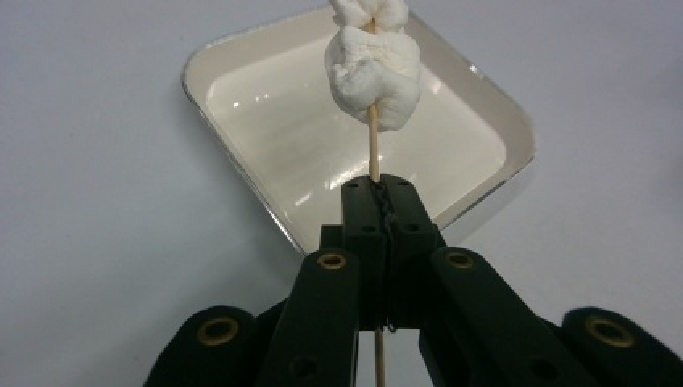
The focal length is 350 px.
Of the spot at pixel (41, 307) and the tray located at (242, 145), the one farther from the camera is the tray located at (242, 145).
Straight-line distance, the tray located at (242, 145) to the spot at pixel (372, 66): 4.2 inches.
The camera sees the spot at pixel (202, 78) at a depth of 7.3 inches.
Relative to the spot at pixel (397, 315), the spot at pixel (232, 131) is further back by 4.0 inches.
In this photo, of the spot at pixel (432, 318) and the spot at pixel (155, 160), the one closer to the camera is the spot at pixel (432, 318).
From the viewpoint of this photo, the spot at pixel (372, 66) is 3.6 inches away.
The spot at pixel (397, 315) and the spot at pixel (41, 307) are 5.4 inches apart.
